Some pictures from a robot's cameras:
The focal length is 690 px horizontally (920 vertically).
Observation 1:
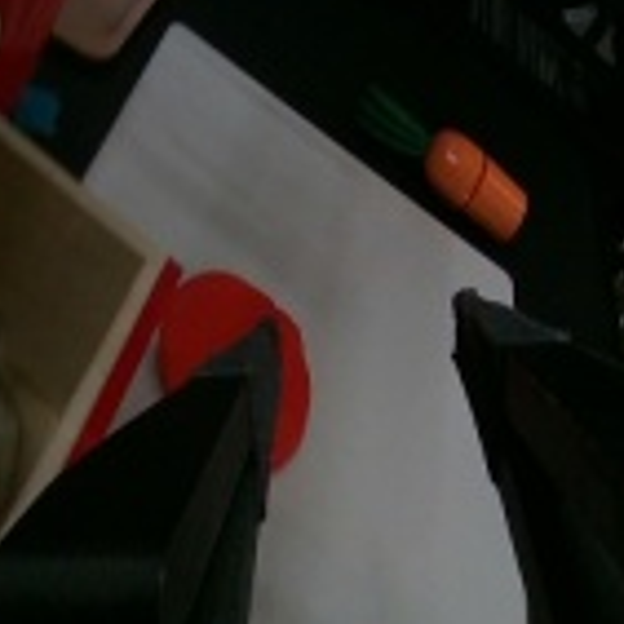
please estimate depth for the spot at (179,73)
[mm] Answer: Around 416mm
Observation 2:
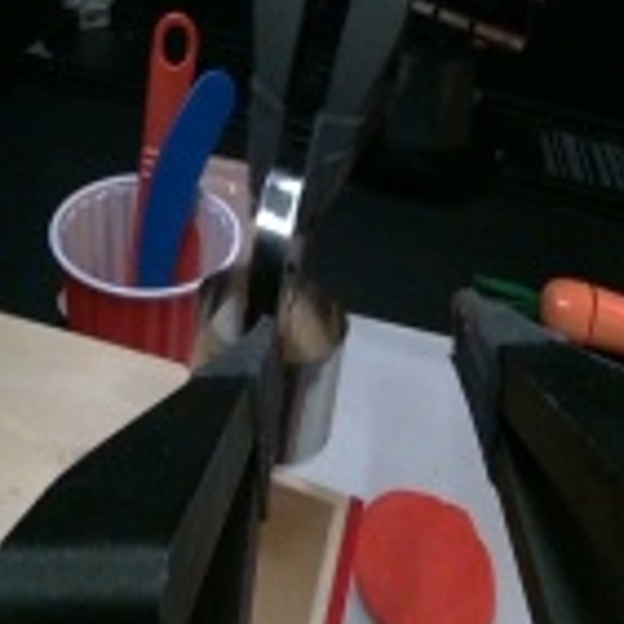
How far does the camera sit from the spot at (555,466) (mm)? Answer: Around 97mm
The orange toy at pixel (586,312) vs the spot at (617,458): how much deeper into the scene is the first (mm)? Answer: Around 430mm
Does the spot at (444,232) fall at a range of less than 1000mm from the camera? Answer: Yes
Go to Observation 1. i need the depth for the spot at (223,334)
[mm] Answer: Around 320mm
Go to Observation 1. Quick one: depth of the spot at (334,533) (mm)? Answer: Around 327mm
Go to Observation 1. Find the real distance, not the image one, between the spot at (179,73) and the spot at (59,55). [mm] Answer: Around 70mm
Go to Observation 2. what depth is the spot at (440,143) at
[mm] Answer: Around 680mm
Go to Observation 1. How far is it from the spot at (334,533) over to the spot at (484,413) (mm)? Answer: Around 208mm
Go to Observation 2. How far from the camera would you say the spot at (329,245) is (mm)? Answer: Around 587mm
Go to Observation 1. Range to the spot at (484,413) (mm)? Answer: Around 130mm
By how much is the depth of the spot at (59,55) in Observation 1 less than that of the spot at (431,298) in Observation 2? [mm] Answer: 180mm
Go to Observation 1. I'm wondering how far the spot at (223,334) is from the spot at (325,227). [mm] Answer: Around 120mm
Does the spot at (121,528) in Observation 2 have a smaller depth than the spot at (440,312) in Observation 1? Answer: Yes
